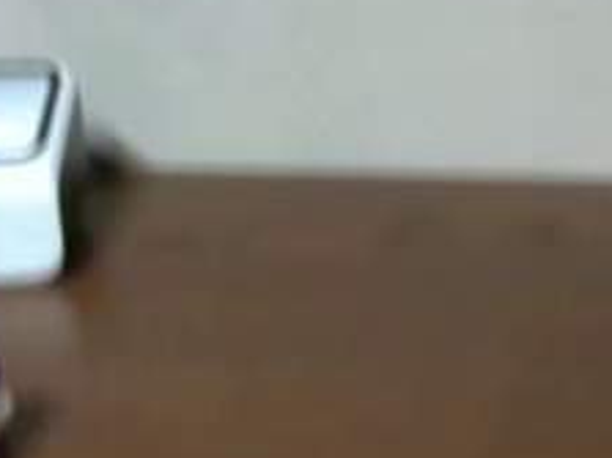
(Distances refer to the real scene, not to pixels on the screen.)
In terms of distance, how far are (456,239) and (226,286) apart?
0.140m

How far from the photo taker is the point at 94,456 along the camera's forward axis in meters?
0.373

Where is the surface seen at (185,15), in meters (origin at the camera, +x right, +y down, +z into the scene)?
(-0.073, -0.135, 0.589)

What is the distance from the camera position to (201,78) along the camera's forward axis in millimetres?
606

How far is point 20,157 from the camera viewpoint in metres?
0.489

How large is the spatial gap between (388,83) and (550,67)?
0.107 metres

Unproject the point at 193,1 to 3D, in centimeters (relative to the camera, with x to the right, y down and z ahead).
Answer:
(-6.8, -14.3, 58.5)

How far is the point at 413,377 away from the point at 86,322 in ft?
0.556

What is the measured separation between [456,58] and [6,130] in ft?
0.897

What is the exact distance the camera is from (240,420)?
0.387 metres

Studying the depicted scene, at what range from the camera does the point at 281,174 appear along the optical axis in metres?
0.622

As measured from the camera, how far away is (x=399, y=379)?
40.7 cm

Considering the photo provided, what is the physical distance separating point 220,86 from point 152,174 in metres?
0.078

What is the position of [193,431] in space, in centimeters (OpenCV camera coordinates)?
(-4.6, 8.6, 38.3)

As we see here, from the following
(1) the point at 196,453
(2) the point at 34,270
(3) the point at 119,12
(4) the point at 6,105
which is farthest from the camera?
(3) the point at 119,12

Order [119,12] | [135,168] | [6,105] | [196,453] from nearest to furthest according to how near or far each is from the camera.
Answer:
[196,453], [6,105], [119,12], [135,168]

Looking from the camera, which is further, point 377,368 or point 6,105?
point 6,105

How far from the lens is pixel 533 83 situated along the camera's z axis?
0.581 meters

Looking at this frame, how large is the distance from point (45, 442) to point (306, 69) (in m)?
0.307

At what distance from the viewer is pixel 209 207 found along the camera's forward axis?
1.906 ft

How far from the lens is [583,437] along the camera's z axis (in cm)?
36.3

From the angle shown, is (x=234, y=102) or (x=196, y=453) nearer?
(x=196, y=453)

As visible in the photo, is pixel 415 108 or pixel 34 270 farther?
pixel 415 108
